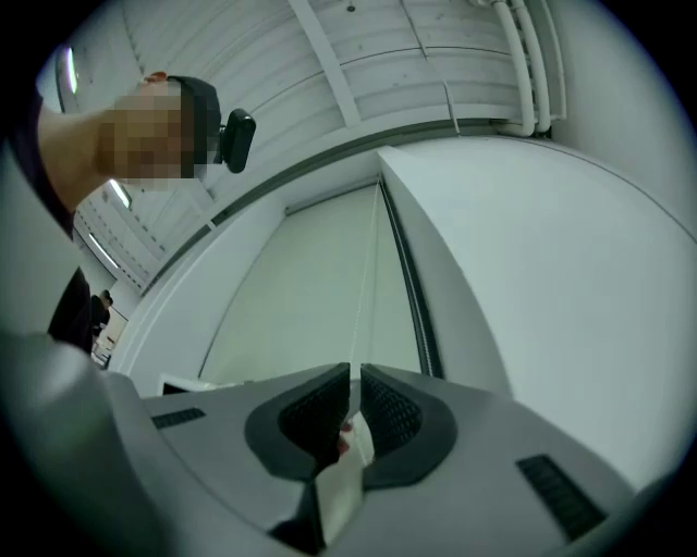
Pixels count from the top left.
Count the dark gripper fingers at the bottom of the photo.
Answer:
Two fingers
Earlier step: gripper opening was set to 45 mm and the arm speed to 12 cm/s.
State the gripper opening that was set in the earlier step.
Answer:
The gripper opening was set to 45 mm.
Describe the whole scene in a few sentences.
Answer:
A wide fisheye view looks up from a gripper with two dark, textured fingers holding something pale. A person wearing a dark head-mounted device leans in at the left, and a tall window with a lowered blind stands between white walls. Pipes and strip lights can be seen near the ceiling.
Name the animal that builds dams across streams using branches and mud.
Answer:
The beaver builds dams from branches and mud.
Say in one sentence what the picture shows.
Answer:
It shows an upward fisheye view of a room from a gripper, with its dark fingers in front and a covered window behind.
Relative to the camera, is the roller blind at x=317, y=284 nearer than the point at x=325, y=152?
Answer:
yes
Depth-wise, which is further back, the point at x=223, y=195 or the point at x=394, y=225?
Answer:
The point at x=223, y=195 lies farther out.
